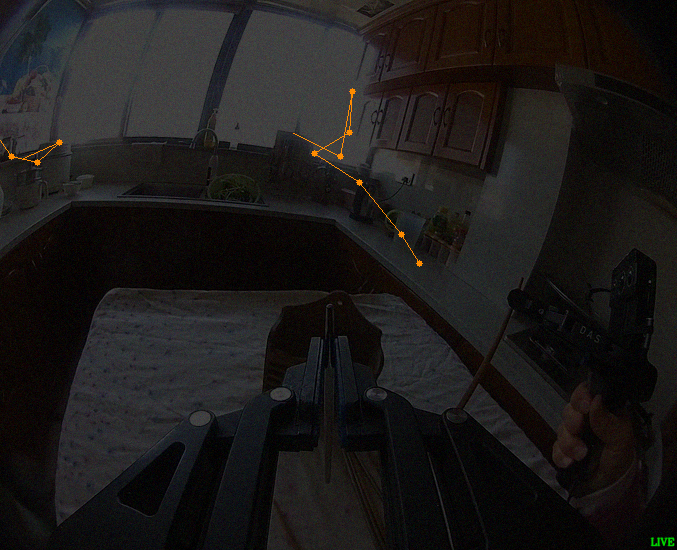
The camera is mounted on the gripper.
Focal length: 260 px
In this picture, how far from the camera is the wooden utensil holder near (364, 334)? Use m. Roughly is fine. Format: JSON {"answer_m": 0.4}
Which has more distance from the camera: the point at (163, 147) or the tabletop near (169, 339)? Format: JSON {"answer": "point at (163, 147)"}
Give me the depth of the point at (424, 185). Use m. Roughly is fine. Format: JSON {"answer_m": 1.5}
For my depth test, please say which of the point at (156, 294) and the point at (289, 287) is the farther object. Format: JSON {"answer": "point at (289, 287)"}
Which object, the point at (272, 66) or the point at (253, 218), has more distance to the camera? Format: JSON {"answer": "point at (272, 66)"}
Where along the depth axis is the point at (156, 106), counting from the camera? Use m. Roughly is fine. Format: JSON {"answer_m": 1.3}
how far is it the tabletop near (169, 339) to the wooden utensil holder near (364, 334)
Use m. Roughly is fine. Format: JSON {"answer_m": 0.3}
